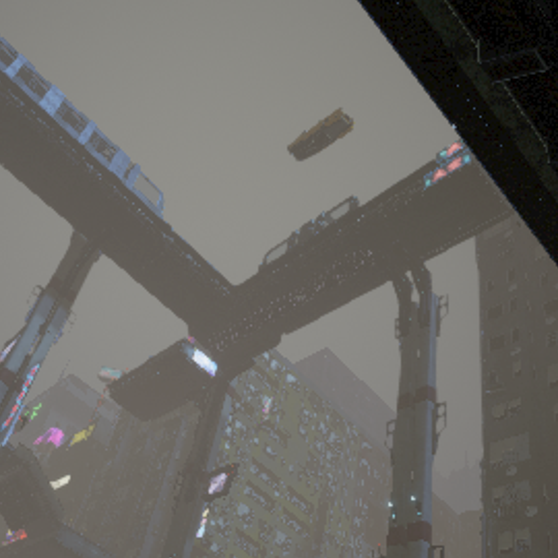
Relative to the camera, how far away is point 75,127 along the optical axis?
4925 cm

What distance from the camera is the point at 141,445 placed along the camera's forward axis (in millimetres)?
72258

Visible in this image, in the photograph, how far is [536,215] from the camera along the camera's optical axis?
987 centimetres

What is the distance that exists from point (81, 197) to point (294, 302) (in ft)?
55.2

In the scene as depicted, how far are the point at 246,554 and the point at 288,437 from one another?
678 inches

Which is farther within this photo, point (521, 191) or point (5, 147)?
point (5, 147)

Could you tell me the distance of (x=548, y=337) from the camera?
46.5m

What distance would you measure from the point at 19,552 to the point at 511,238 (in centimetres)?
4774

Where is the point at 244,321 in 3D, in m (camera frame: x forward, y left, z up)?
(51.48, 2.81, -3.46)

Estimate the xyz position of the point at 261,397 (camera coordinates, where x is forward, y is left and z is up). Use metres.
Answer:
(76.15, 2.19, -13.88)

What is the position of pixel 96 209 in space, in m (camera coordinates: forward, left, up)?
(47.37, 13.12, 4.74)

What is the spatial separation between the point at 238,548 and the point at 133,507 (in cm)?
1231

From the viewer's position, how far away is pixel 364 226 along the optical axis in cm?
4557

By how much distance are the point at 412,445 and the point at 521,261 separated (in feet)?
63.8

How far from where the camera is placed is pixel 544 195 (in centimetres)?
966

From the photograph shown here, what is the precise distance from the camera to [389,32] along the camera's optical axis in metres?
8.65

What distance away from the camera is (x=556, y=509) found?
121 ft

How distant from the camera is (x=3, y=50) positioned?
47175mm

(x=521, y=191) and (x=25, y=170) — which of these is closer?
(x=521, y=191)

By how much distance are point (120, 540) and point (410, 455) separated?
38744mm
